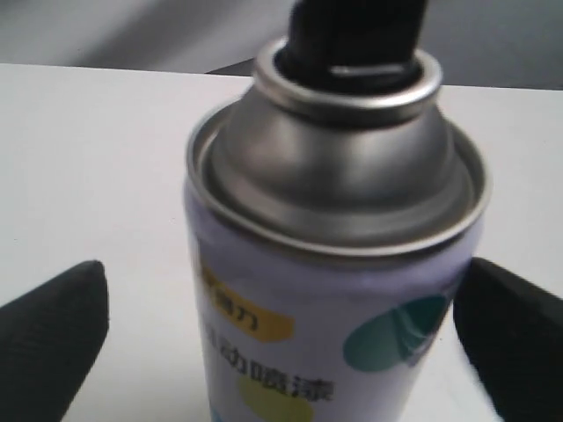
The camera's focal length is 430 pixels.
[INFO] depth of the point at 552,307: 8.9 cm
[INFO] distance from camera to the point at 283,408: 9.1 cm
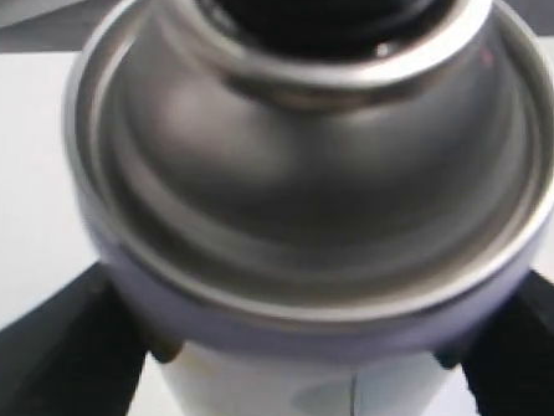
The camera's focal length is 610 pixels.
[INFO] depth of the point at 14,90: 51.4 cm
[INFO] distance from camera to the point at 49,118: 49.3 cm
